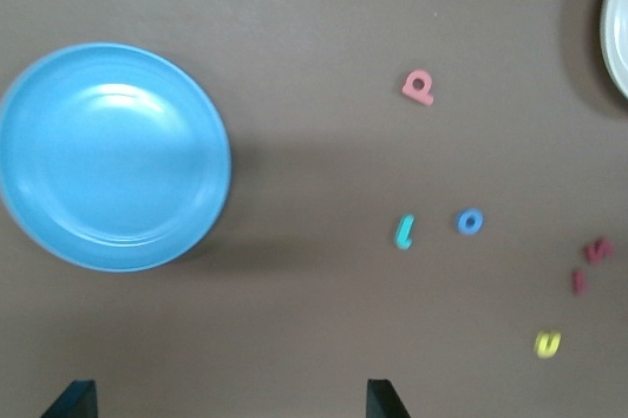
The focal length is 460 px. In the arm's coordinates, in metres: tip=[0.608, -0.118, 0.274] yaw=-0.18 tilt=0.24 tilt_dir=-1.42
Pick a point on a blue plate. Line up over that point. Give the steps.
Blue plate: at (111, 156)
Where the gripper would land: (226, 196)
Error right in the image ≈ -0.101 m
Error up in the image ≈ 0.036 m
Image right, in the arm's axes = (cos(yaw), sin(yaw)) = (cos(-0.18), sin(-0.18)) = (0.984, -0.179)
Image up, in the arm's axes = (-sin(yaw), cos(yaw)) = (0.179, 0.984)
Move = error right × image right + error up × image up = -0.101 × (0.984, -0.179) + 0.036 × (0.179, 0.984) = (-0.093, 0.054) m
Goal = tip + move = (0.608, -0.118) + (-0.093, 0.054) = (0.515, -0.064) m
Length of the move = √((-0.093)² + 0.054²) = 0.108 m
Lined up before the move (within 0.02 m)? 0.108 ≥ 0.02, so no
